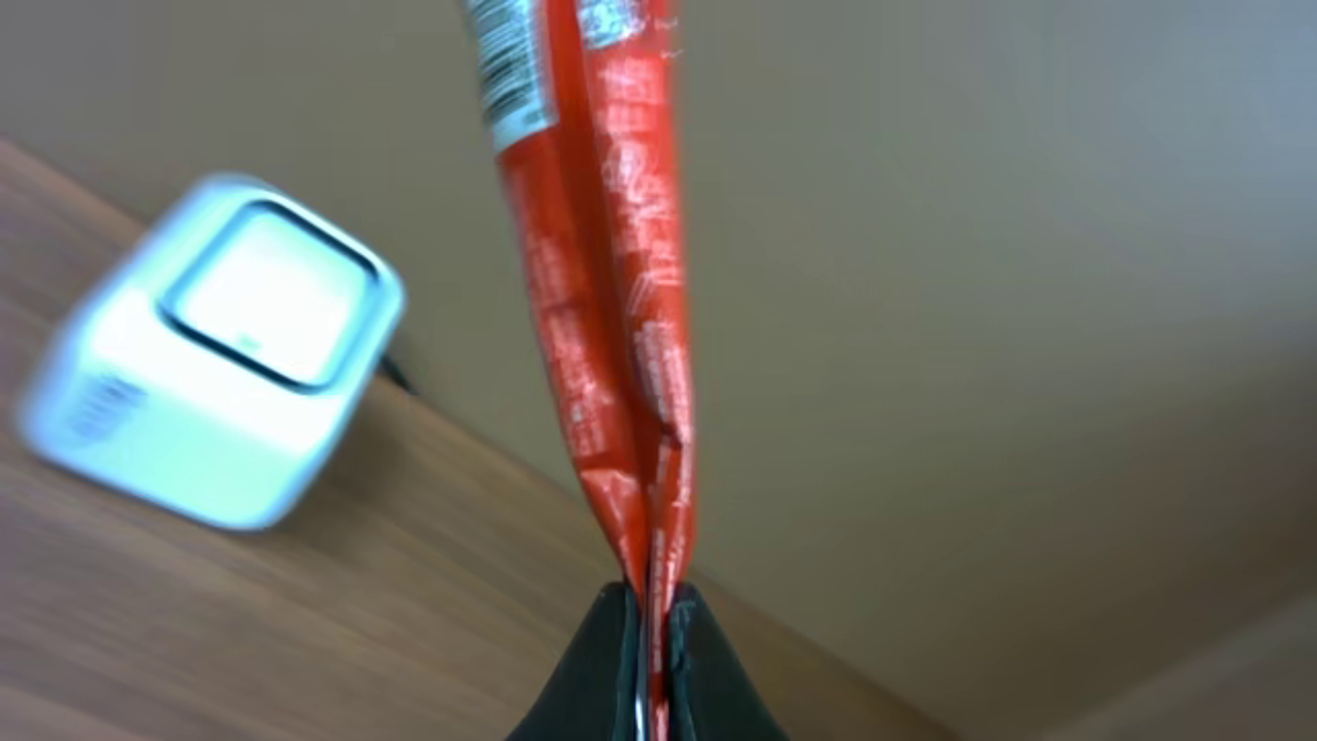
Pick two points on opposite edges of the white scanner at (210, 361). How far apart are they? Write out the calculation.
Real size ≈ 14.3 cm
Edge pixels: (138, 495), (296, 202)
Size in the image = √((296 − 138)² + (495 − 202)²) = 333 px
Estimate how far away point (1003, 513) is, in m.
0.502
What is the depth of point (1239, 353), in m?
0.437
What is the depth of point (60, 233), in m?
0.326
